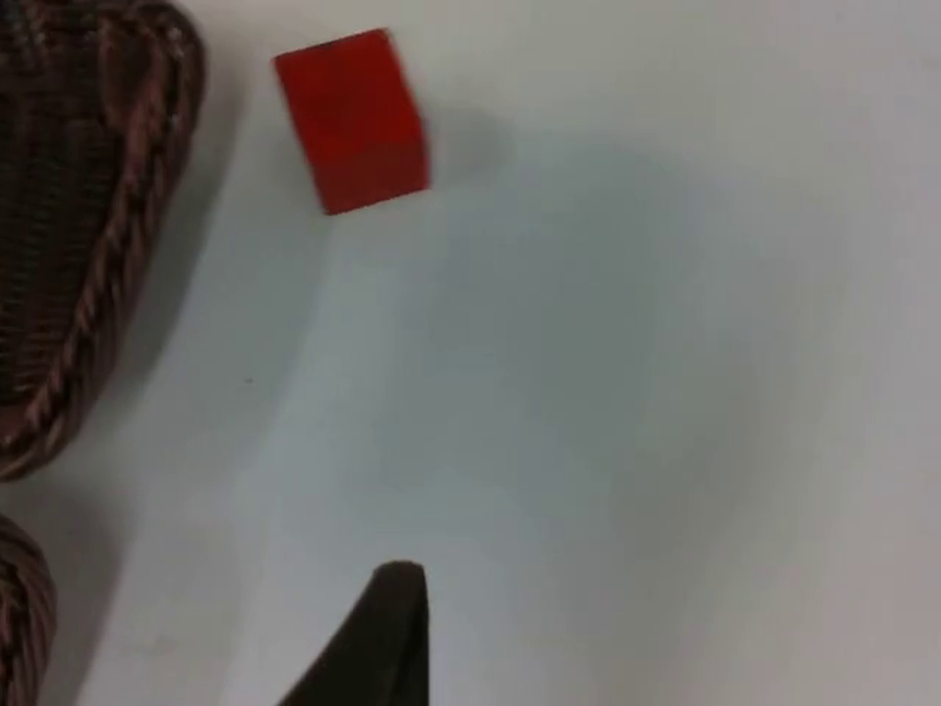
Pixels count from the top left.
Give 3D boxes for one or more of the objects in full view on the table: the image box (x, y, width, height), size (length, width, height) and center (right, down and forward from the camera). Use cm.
1. red block: [275, 29, 154, 186], [5.1, 4.7, 4.9], [-4.8, -9.2, 37.7] cm

